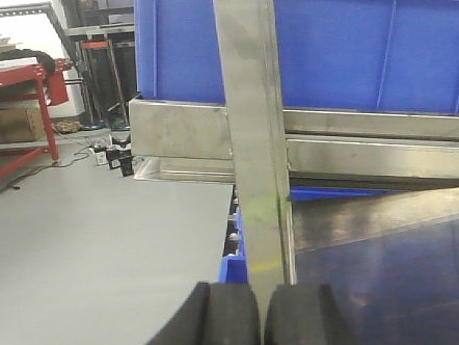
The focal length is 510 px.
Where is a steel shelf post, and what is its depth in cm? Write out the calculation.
Position in the image: (253, 130)
Edges: (232, 146), (284, 139)
Size in pixels = sqrt((284 - 232)^2 + (146 - 139)^2) = 52 px
Real size ≈ 6.1 cm
Distance = focal length * real size / size in pixels = 510 * 6.1 / 52 = 59.8 cm
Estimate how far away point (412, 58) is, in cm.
64.0
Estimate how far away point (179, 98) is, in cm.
66.3
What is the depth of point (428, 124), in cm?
63.5
